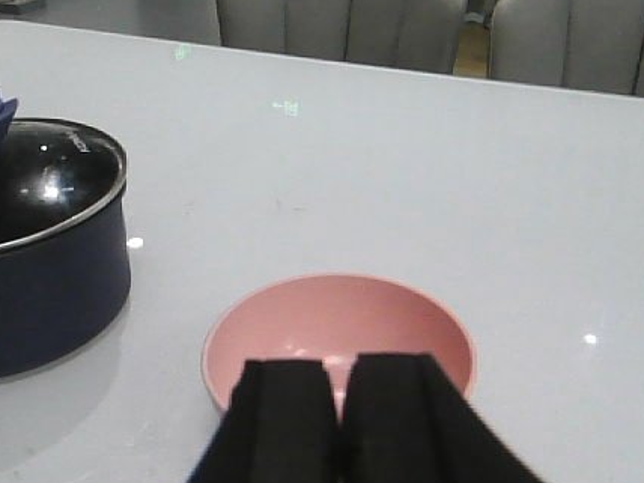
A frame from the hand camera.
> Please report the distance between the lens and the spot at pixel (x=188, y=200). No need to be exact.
63 centimetres
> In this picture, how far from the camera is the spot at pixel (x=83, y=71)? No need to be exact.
93 centimetres
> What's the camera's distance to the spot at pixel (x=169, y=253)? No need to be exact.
56 centimetres
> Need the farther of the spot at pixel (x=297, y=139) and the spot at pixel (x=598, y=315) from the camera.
the spot at pixel (x=297, y=139)
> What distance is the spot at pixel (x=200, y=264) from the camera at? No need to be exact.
54 centimetres
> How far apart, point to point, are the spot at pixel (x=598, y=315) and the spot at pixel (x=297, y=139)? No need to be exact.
36 centimetres
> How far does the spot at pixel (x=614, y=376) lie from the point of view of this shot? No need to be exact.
44 centimetres
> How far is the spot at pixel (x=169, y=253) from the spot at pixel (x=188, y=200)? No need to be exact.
9 centimetres
